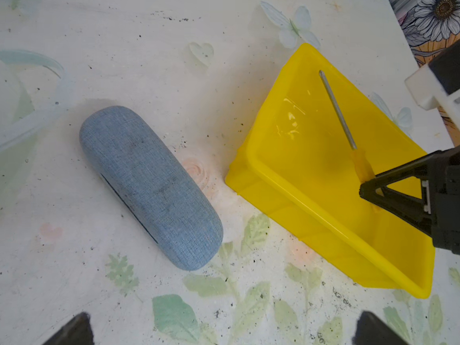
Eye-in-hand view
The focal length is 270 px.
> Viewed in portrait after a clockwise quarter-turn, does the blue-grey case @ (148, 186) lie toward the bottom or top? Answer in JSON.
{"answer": "top"}
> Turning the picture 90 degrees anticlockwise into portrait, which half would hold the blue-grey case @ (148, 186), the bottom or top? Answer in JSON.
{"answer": "bottom"}
